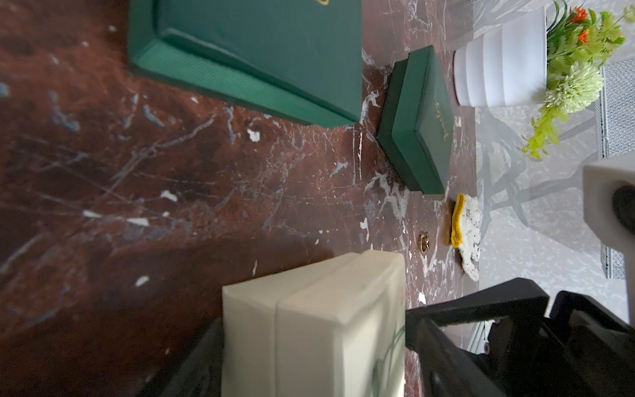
Query: I want to know how far the bench at x=76, y=158 is from the spot at pixel x=617, y=388.
Result: roughly 19.7 centimeters
Query: What's the depth to the bench at x=76, y=158?
Result: roughly 7.0 centimeters
Query: Of the two, the spot at pixel x=513, y=298 and the spot at pixel x=617, y=388, which one is farther back?
Result: the spot at pixel x=513, y=298
Query: need distance the spot at pixel x=240, y=340 to the spot at pixel x=48, y=232
Result: roughly 6.2 centimeters
Query: Depth to the spot at pixel x=333, y=36, please.
Result: roughly 9.9 centimeters
